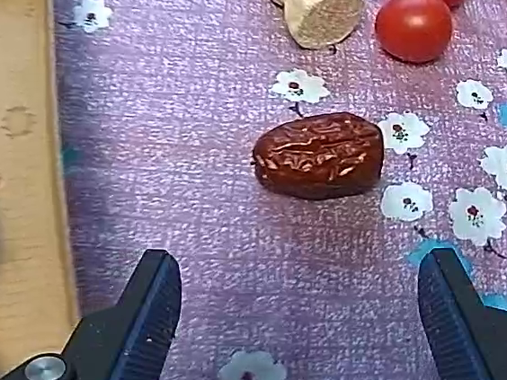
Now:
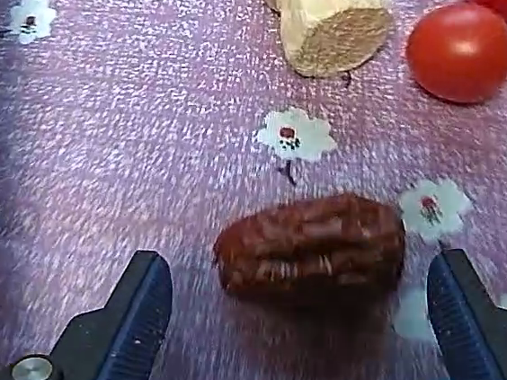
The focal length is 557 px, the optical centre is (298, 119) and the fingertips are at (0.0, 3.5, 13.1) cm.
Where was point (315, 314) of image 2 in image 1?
[324, 199]
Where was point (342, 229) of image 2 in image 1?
[341, 130]
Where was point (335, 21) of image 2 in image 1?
[325, 4]
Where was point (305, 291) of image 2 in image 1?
[317, 179]
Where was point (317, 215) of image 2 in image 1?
[323, 121]
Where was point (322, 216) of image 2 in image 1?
[327, 122]
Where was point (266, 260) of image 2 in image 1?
[291, 151]
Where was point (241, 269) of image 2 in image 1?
[274, 158]
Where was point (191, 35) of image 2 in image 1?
[217, 23]
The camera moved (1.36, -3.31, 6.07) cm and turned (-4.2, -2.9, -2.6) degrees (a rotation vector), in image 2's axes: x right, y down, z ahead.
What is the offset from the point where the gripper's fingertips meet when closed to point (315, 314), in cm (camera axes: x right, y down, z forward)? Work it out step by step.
Match in image 1: (324, 199)
Lens distortion: small
Without the rotation = (324, 199) rotated by (4.2, 2.9, 2.6) degrees = (349, 160)
Disparity in y = 160 − 314 = -154 px
Pixels from centre = 160 − 119 = 41 px
Depth = (focal length × move down − pixels from centre × move ahead) ÷ disparity = (557 × (-3.31) − 41 × 6.07) ÷ (-154) = (-1843.67 − 248.87) ÷ (-154) = -2092.54 ÷ (-154) = 13.6 cm
Right of the camera ≈ 0.4 cm
Down from the camera ≈ 5.0 cm
Offset = (right, down, depth) − fingertips = (0.4, 5.0, 13.6) − (0.0, 3.5, 13.1) = (0.4, 1.5, 0.5) cm
Would the fingertips close on that exact spot? maybe
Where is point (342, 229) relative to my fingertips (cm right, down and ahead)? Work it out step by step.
Match in image 1: (341, 130)
Lens distortion: small
Without the rotation = (341, 130) rotated by (4.2, 2.9, 2.6) degrees = (370, 92)
Disparity in y = 92 − 229 = -137 px
Pixels from centre = 92 − 119 = -27 px
Depth = (focal length × move down − pixels from centre × move ahead) ÷ disparity = (557 × (-3.31) − (-27) × 6.07) ÷ (-137) = (-1843.67 − (-163.89)) ÷ (-137) = -1679.78 ÷ (-137) = 12.3 cm
Right of the camera = (x − centre x) × depth ÷ focal length = (342 − 298) × 12.3 ÷ 557 = 1.0 cm
Down from the camera = (y − centre y) × depth ÷ focal length = (229 − 119) × 12.3 ÷ 557 = 2.4 cm
Offset = (right, down, depth) − fingertips = (1.0, 2.4, 12.3) − (0.0, 3.5, 13.1) = (1.0, -1.1, -0.8) cm
Would the fingertips close on that exact spot? maybe
